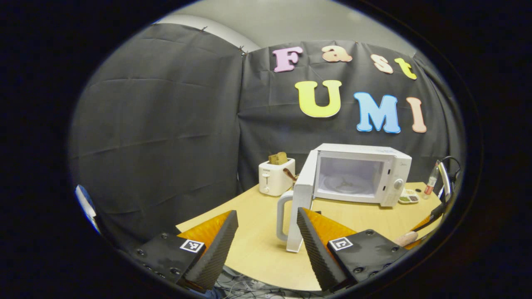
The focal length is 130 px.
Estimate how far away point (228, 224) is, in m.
0.104
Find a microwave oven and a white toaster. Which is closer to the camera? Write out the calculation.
Microwave oven: at (333, 177), depth ≈ 55.1 cm
White toaster: at (274, 180), depth ≈ 62.7 cm
Depths: 55.1 < 62.7
Closer: microwave oven
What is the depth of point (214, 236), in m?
0.080
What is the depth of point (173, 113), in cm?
62.4
